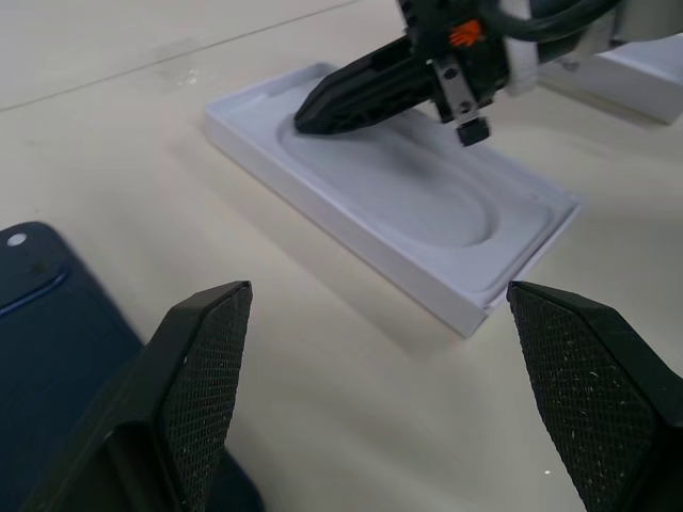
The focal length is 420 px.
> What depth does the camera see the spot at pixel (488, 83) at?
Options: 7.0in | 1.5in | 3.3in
7.0in
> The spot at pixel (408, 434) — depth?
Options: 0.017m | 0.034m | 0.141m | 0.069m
0.141m
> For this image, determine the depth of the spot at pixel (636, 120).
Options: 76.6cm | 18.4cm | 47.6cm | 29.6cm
29.6cm
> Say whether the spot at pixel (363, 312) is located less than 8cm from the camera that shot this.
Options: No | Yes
No
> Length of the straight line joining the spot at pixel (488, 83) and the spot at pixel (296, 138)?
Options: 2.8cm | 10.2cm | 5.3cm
10.2cm
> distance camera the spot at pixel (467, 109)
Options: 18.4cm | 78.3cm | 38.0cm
18.4cm
